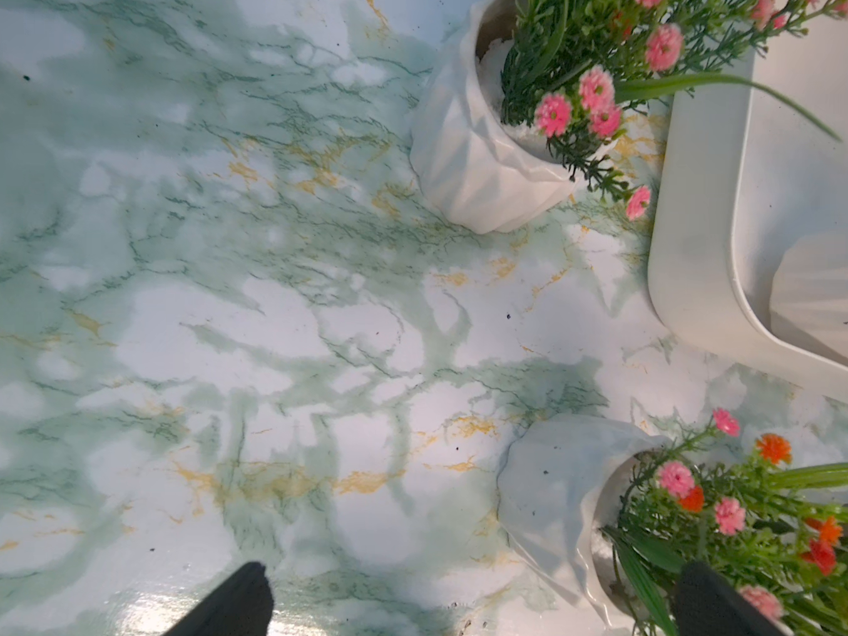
Looking at the image, is the seated pink gypsophila at x=664, y=44 situated on the gripper's left or right? Reply in plain English.
Horizontally, the seated pink gypsophila at x=664, y=44 is offset from the gripper to the right.

Left of the end effector or right of it, where's the white ribbed pot at x=489, y=185? Reply in plain English.
Compared with the jaws, the white ribbed pot at x=489, y=185 is off to the right.

What is the full left/right, up/down, forward/back move of the jaws toward the potted gypsophila at x=517, y=123? Reply in plain English.
Using the gripper's own axes, the move from the fingertips to the potted gypsophila at x=517, y=123 is 2.4 cm right, 8.7 cm up and 15.0 cm forward.

How much more must the gripper move forward for its fingers to be level with the seated pink gypsophila at x=664, y=44? Reply in plain English.
The forward offset of the seated pink gypsophila at x=664, y=44 from the gripper's fingertips along the gripper's axis is 8.2 cm.

Along the gripper's forward direction, how far do the fingertips have left to the white ribbed pot at x=489, y=185? Reply in plain English.
The fingertips would draw level with the white ribbed pot at x=489, y=185 after a forward move of 15.1 cm.

